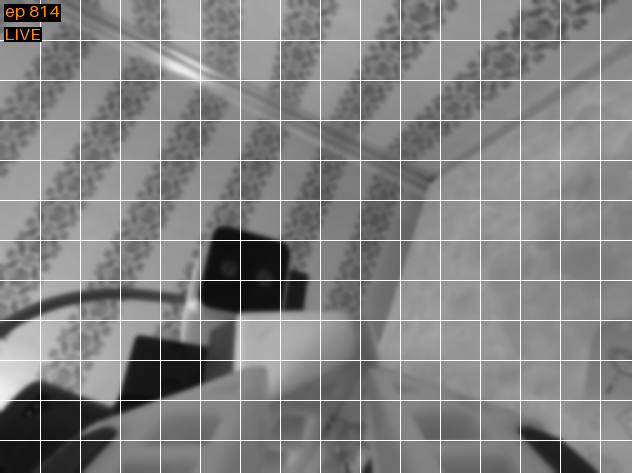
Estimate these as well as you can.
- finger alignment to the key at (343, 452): Right: 0.7 centimeters, then down: 2.5 centimeters
